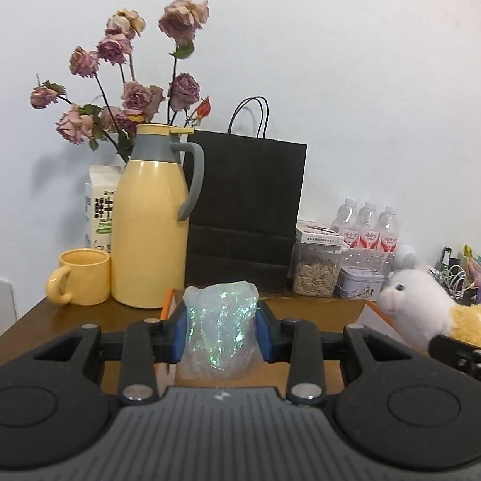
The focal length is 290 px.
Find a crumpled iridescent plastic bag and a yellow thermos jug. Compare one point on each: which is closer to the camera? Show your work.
Crumpled iridescent plastic bag: pixel (219, 346), depth ~ 13.5 cm
Yellow thermos jug: pixel (152, 233), depth ~ 45.4 cm
Depths: 13.5 < 45.4
Closer to the camera: crumpled iridescent plastic bag
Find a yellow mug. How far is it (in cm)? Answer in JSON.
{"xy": [82, 276], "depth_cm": 43.7}
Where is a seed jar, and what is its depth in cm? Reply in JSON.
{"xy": [316, 269], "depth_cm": 60.5}
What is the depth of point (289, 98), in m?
0.647
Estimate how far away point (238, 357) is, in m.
0.134
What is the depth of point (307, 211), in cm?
71.0
